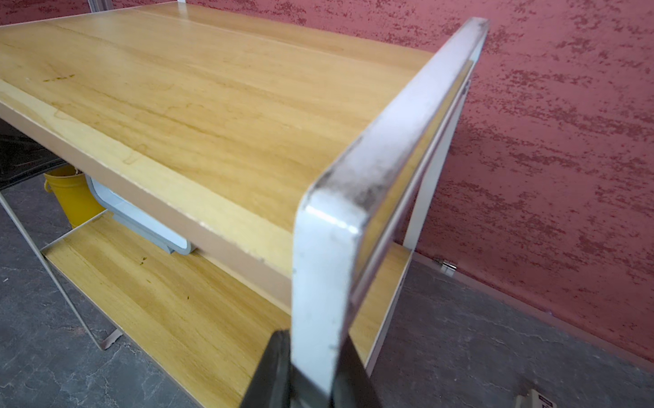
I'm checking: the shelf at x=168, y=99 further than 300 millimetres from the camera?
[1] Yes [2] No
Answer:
2
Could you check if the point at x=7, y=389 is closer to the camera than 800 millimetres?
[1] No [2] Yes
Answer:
2
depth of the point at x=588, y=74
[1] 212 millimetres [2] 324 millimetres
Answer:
2
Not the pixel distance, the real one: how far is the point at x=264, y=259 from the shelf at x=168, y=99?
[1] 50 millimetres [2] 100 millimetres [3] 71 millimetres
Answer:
2
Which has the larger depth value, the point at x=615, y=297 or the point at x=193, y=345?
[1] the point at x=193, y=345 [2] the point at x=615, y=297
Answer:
2
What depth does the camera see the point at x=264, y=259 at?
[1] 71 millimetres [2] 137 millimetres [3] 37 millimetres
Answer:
1
